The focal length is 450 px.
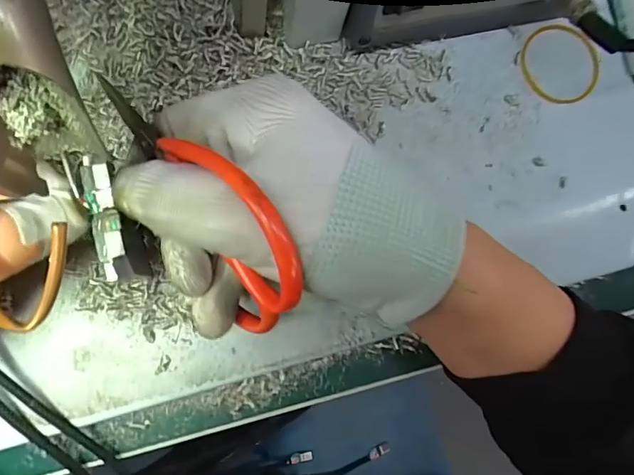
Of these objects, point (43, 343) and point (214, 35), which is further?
point (214, 35)

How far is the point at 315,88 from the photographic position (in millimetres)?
230

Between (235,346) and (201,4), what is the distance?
16.9 centimetres

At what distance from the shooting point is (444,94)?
0.241 meters

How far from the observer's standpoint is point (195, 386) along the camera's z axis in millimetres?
206

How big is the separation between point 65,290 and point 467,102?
0.219 metres

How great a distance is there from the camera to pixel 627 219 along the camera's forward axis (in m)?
0.242

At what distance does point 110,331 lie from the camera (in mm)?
205

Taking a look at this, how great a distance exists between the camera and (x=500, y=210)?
23.5 cm

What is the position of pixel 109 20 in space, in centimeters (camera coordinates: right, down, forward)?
(-9.9, -10.4, 21.8)

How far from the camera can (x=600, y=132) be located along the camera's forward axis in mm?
248

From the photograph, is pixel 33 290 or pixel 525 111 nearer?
pixel 33 290

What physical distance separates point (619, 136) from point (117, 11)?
10.57 inches

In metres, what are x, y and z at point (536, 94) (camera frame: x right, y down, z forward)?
(0.120, -0.078, 0.248)

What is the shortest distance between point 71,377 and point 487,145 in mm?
231

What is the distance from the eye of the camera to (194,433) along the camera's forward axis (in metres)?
0.217

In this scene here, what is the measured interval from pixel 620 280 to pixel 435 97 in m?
0.148

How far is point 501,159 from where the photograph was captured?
0.240 metres

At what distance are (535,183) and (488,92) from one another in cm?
5.5

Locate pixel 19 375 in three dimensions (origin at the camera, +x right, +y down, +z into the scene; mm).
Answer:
(-129, 60, 197)

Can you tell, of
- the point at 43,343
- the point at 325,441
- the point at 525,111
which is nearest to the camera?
the point at 43,343

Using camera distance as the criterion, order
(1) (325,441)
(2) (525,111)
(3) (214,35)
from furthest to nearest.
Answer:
(1) (325,441) → (2) (525,111) → (3) (214,35)
